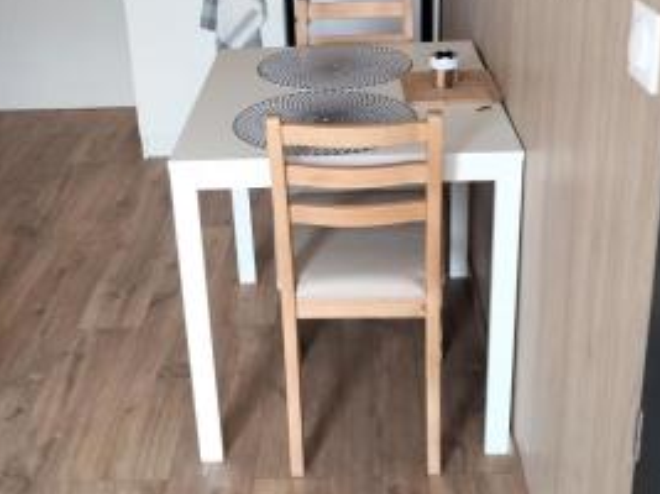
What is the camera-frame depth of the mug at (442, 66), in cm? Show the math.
Opposite edges: (444, 49), (444, 89)
Physical span parallel to the image plane ≈ 9.6 cm
Span in the image = 89 − 49 = 40 px
Focal length ≈ 880 px
Distance = focal length × physical span ÷ span in the image = 880 × 9.6 ÷ 40 = 211.2 cm
